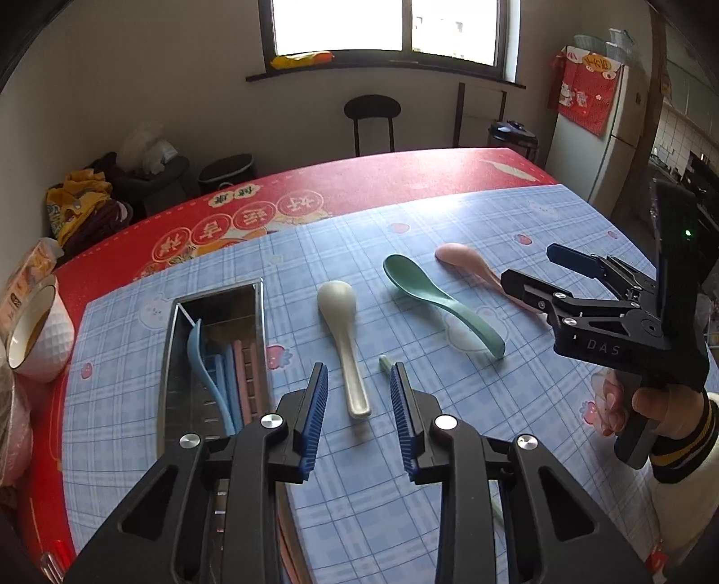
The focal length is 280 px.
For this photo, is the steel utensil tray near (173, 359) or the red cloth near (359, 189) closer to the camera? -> steel utensil tray
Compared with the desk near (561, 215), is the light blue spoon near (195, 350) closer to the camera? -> Yes
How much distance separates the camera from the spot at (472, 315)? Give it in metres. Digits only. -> 0.232
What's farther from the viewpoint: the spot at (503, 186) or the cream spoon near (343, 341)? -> spot at (503, 186)
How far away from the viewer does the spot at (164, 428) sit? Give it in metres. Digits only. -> 0.148
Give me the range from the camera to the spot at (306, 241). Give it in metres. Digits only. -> 0.337
